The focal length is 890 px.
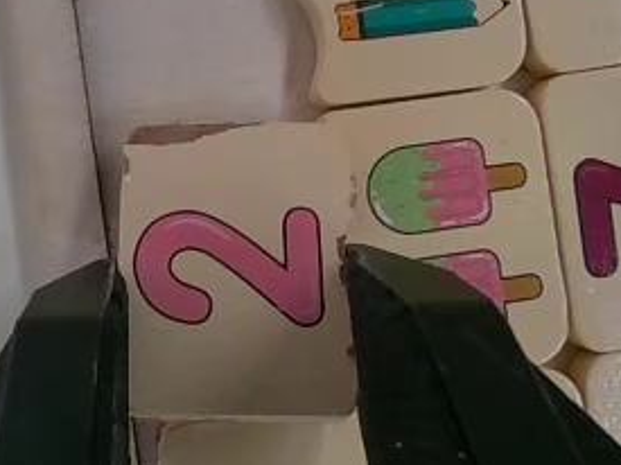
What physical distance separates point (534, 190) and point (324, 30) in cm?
3.3

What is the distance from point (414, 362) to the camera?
0.270ft

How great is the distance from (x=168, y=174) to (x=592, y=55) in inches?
2.27

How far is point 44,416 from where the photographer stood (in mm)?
69

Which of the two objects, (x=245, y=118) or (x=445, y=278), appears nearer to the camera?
(x=445, y=278)

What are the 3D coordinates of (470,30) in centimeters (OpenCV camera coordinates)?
(2.0, -2.6, 11.7)

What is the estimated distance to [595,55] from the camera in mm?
120

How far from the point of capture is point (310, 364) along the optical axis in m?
0.10

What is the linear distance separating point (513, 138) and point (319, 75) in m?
0.03

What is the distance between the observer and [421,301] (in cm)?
8.6

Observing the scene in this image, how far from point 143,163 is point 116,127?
15 mm

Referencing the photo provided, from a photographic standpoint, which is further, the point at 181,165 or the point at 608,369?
the point at 608,369

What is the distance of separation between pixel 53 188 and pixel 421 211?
0.05 metres

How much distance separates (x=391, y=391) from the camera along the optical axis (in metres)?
0.09

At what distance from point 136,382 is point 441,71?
0.06 metres

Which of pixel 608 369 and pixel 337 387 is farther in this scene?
pixel 608 369

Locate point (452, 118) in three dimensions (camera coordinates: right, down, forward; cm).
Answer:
(1.8, -1.4, 11.7)

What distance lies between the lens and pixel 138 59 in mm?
112

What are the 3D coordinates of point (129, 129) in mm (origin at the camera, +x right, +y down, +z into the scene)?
(-23, -13, 112)

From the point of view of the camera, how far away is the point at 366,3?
0.11m

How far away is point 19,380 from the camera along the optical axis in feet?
0.24
